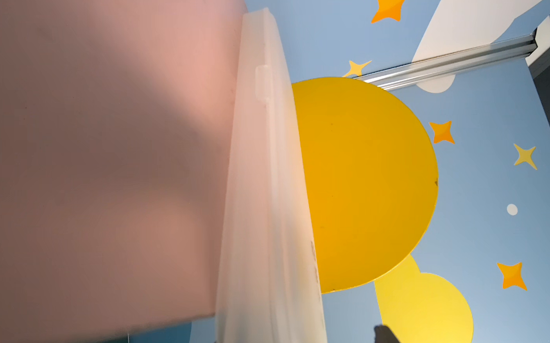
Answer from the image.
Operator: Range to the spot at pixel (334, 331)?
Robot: 20.4 in
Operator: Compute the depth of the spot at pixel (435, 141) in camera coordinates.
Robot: 21.3 in
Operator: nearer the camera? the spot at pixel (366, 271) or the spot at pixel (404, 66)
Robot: The spot at pixel (366, 271)
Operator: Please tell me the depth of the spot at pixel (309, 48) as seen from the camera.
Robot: 18.3 in
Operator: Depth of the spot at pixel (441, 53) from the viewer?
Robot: 20.5 in
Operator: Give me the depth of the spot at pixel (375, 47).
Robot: 18.9 in
